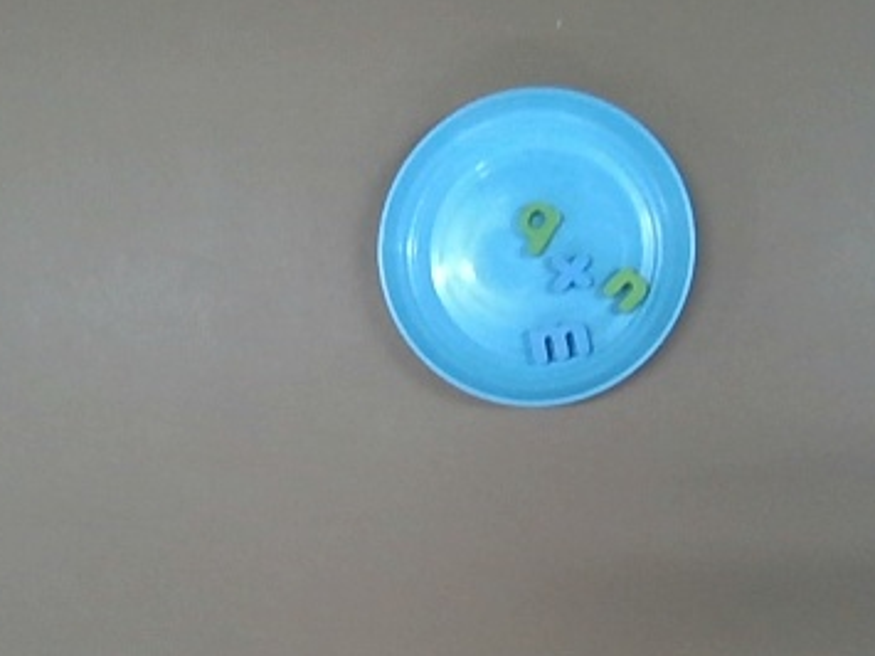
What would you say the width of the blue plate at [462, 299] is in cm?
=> Around 20.1 cm.
